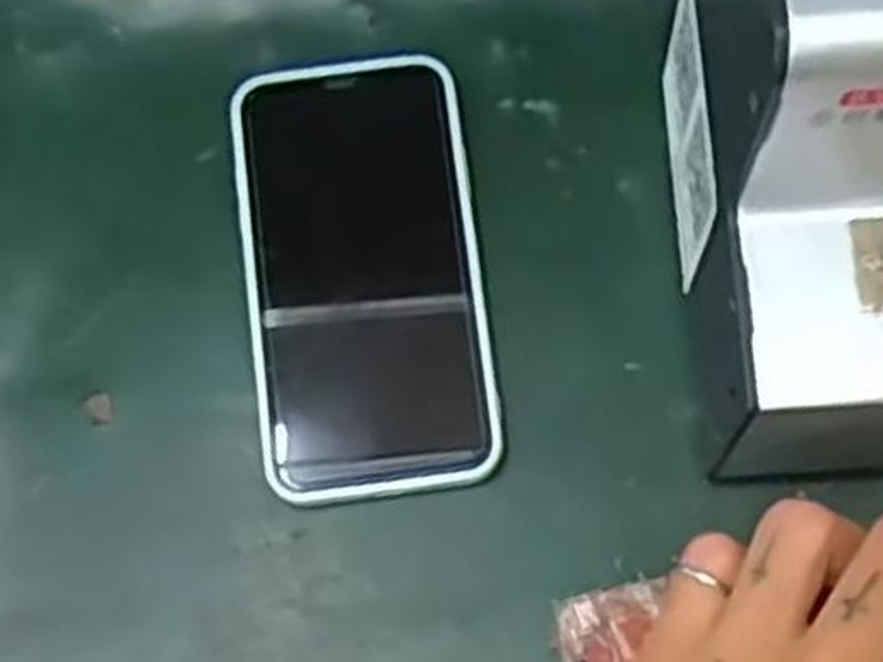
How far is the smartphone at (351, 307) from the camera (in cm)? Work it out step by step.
Opposite edges: (330, 65), (391, 496)
Real span across the view: about 14.0 cm
Span in the image = sqrt((391 - 330)^2 + (496 - 65)^2) = 435 px
Focal length: about 1200 px
Distance from the camera = focal length * real span / span in the image = 1200 * 14.0 / 435 = 38.6 cm
